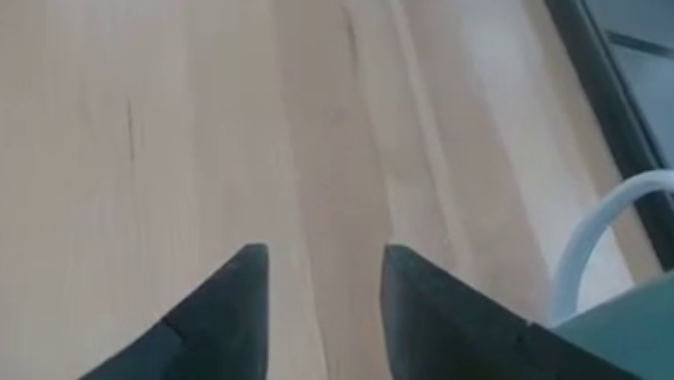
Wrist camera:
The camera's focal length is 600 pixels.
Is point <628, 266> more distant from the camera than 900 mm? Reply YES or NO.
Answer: NO
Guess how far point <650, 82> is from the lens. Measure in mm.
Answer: 2412
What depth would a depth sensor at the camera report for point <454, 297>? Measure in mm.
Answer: 88
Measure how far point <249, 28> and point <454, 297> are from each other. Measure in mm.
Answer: 241
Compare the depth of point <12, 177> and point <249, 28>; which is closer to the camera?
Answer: point <12, 177>
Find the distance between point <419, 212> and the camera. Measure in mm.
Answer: 302
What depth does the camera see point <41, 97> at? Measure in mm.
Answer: 224
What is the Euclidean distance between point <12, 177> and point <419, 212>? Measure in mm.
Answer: 185
